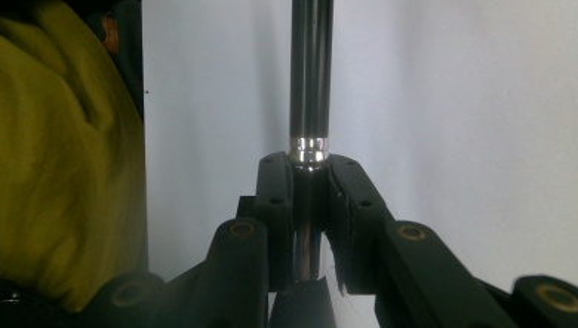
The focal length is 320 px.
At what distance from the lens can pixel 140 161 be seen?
10.04 inches

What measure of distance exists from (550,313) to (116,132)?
10.77 inches

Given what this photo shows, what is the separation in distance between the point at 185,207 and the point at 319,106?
12.3 centimetres

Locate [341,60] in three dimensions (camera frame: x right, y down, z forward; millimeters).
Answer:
(29, -58, 179)

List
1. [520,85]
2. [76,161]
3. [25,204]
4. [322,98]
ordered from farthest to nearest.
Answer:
1. [76,161]
2. [25,204]
3. [520,85]
4. [322,98]

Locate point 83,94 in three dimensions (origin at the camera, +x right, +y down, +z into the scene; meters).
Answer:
(-0.173, -0.059, 0.262)

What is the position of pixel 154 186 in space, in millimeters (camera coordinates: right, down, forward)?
(-77, 13, 183)

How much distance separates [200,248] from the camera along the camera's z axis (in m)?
0.177

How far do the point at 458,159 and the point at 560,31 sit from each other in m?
0.084

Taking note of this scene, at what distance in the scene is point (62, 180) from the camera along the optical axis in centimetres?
23.4

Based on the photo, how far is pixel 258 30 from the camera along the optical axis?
18.5cm

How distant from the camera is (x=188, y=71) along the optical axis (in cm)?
18.7

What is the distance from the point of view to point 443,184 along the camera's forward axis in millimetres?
168

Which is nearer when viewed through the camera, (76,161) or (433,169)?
(433,169)

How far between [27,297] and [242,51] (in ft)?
0.691

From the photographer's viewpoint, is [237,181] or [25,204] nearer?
[237,181]

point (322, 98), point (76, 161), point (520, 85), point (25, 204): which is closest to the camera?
point (322, 98)

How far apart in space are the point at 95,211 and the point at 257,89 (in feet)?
0.535

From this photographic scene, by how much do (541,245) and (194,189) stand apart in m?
0.180

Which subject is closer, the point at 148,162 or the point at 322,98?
the point at 322,98

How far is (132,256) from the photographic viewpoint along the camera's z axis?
24.6 centimetres

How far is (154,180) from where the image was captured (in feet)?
0.600

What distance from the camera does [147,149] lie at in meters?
0.185
